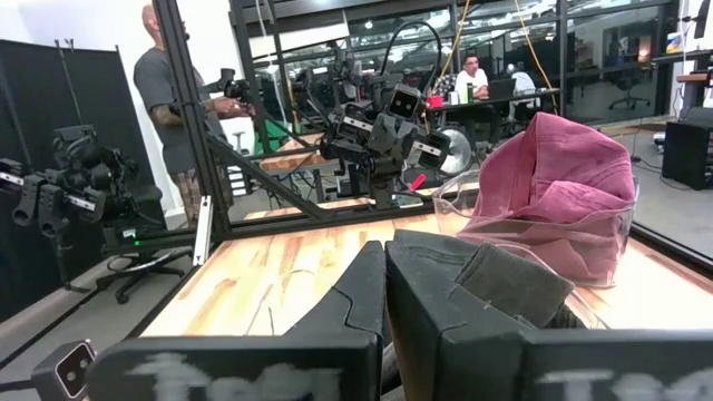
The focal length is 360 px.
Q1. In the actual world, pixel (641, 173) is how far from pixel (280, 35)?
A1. around 4.51 m

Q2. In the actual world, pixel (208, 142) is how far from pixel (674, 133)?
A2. around 3.80 m

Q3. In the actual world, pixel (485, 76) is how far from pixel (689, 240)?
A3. around 2.93 m

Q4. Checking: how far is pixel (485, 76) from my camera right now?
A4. around 4.44 m

